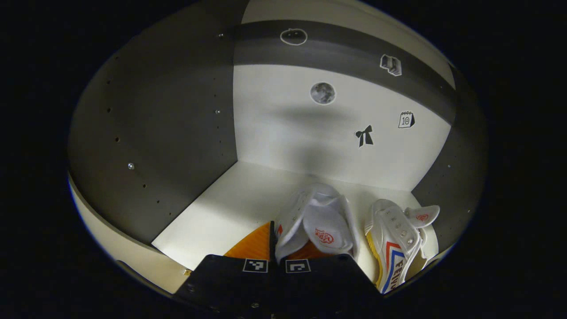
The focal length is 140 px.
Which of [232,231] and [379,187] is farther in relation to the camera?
[379,187]

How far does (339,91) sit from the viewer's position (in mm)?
183

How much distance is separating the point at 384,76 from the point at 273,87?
18.7 cm

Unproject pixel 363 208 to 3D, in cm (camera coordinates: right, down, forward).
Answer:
(15.0, 10.1, 21.8)

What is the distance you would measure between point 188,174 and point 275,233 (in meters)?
0.147

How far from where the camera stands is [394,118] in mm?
182

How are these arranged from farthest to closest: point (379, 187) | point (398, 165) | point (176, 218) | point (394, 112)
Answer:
point (379, 187), point (398, 165), point (394, 112), point (176, 218)

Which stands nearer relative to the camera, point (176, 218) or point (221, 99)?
point (176, 218)

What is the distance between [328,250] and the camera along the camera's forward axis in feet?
0.257

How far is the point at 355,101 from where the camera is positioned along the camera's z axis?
0.612ft

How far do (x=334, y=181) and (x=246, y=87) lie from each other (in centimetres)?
28.3

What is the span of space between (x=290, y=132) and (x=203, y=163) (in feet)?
0.543

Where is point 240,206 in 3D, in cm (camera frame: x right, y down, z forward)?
(-6.5, 7.8, 19.9)

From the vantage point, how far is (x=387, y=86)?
14.8cm

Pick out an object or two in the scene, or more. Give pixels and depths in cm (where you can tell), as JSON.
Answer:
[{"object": "shelf", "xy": [230, 208], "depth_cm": 19.0}, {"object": "white shoe", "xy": [319, 219]}]

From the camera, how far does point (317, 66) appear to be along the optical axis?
6.42 inches

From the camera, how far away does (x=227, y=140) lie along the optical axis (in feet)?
0.856

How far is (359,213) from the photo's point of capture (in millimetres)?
205
